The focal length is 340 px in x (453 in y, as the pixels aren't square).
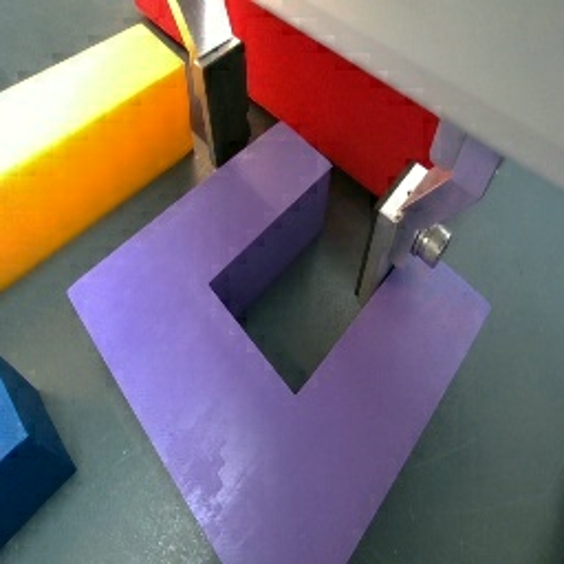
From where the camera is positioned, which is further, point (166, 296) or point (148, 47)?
point (148, 47)

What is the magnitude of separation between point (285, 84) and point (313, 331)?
100mm

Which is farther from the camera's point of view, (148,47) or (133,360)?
(148,47)

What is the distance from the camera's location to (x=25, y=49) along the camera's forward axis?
0.727 feet

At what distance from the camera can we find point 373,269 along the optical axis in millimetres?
129

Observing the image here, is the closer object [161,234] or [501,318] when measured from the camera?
[161,234]

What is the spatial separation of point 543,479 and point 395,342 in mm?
69

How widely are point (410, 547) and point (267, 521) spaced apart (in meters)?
0.06

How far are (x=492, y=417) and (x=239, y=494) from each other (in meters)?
0.10

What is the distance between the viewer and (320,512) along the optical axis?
3.38 inches

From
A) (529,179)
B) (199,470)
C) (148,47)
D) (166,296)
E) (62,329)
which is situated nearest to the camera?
(199,470)

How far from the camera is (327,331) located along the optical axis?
0.14m

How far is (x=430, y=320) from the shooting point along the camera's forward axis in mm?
119

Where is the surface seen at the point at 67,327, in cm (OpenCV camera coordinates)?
(-8.4, 1.4, 13.7)

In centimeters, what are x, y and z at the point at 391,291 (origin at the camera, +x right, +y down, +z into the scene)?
(4.3, 0.3, 13.0)

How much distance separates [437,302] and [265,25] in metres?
0.13

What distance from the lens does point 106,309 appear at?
0.354 feet

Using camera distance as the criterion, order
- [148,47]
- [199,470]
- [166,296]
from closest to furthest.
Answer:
1. [199,470]
2. [166,296]
3. [148,47]

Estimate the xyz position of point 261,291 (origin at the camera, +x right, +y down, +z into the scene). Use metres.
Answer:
(-0.006, 0.003, 0.147)

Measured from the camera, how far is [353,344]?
4.21 inches

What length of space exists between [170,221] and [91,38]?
173mm

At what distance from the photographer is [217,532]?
0.08 m

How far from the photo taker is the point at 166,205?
167mm
